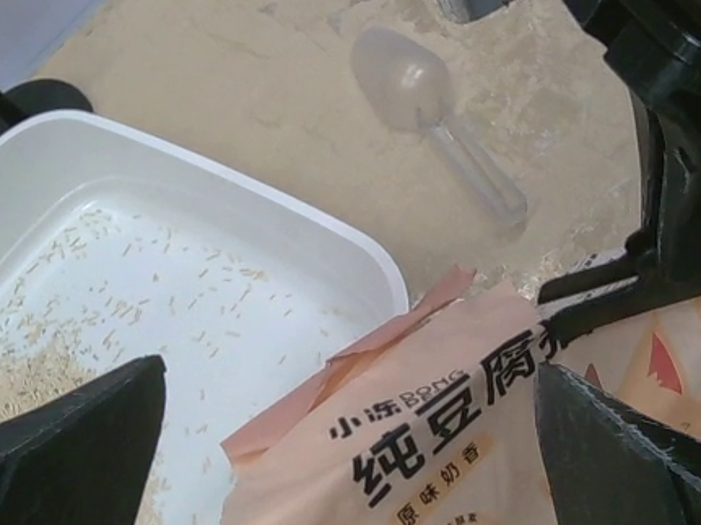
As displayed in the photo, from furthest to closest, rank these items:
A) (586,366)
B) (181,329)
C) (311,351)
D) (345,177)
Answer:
(345,177) > (181,329) > (311,351) > (586,366)

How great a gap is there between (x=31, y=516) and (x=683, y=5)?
161 millimetres

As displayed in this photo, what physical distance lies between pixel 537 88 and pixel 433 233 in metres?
0.151

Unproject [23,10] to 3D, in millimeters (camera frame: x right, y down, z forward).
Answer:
(-319, -246, 632)

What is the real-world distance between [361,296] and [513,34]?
0.885 ft

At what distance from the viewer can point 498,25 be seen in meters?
0.531

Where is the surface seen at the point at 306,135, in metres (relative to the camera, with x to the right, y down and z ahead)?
(-0.035, -0.103, 0.520)

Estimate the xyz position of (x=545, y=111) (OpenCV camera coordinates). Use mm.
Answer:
(150, -116, 481)

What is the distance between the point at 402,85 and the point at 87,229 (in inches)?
10.87

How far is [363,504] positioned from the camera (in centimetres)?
22.7

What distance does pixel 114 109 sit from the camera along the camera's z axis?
0.583m

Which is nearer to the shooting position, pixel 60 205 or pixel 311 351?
pixel 311 351

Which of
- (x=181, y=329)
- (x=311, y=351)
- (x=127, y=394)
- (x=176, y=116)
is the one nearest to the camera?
(x=127, y=394)

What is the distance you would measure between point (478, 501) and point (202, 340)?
257mm

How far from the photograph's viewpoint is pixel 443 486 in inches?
9.67

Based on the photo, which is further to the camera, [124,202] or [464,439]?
[124,202]

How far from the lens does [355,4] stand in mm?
579

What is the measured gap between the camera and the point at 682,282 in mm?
230

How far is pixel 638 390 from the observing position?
0.266 metres

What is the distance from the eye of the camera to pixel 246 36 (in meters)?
0.590

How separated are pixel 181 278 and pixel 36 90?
0.844 ft

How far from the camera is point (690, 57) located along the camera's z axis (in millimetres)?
134

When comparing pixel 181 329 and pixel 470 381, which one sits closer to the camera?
pixel 470 381
